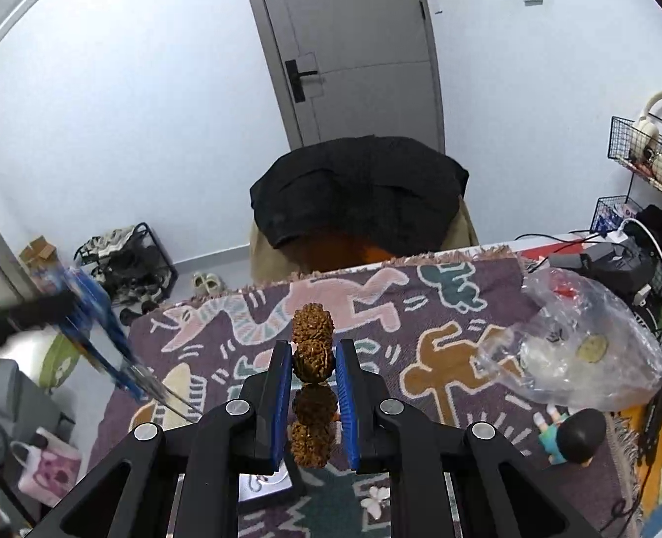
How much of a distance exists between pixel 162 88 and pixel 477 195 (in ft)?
5.687

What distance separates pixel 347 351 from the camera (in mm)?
112

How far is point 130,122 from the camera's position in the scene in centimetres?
128.1

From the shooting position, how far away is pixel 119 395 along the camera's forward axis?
40.9 cm

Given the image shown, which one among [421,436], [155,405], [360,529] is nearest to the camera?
[421,436]

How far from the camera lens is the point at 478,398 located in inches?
13.11

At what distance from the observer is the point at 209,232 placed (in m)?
1.814

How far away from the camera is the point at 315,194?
63.4 cm

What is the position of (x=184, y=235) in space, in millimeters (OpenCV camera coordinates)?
(-950, -219, 1798)

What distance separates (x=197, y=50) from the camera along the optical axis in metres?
1.128

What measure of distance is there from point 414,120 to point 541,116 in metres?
0.887

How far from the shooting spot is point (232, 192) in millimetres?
1668

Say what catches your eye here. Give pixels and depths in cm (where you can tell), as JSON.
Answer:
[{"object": "small doll", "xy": [568, 436]}, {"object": "black jacket", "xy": [357, 195], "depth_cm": 64.6}, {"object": "clear plastic bag", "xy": [578, 338]}]

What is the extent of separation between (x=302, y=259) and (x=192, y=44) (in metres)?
1.343

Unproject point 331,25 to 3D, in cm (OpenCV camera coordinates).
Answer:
(2.7, -120.0, 114.3)

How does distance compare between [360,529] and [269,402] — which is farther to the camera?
[360,529]

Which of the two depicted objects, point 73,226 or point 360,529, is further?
point 73,226

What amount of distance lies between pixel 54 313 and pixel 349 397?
14.5 centimetres
